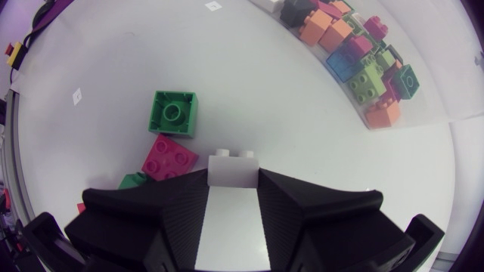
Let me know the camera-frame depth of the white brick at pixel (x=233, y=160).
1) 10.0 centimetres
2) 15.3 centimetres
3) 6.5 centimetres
1) 10.0 centimetres
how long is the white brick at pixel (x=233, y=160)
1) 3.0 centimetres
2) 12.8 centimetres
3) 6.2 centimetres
1) 3.0 centimetres
